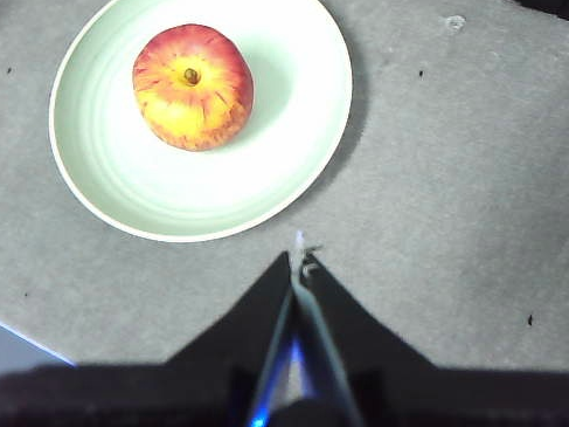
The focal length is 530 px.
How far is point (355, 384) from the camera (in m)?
0.071
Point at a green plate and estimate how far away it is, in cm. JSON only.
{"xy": [295, 142], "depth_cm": 34.7}
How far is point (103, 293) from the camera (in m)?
0.327
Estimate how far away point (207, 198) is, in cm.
34.0
